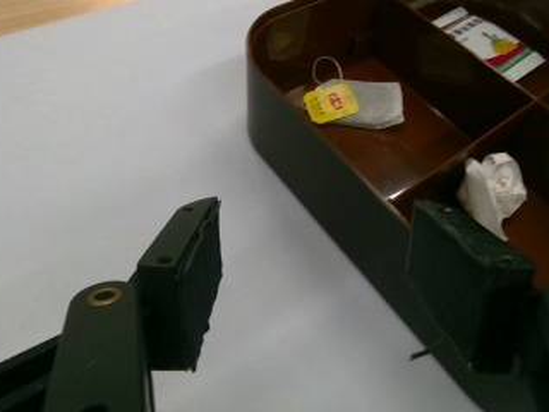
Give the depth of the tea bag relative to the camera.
0.243 metres
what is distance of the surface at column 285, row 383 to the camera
0.170 metres
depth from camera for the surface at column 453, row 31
0.292 metres
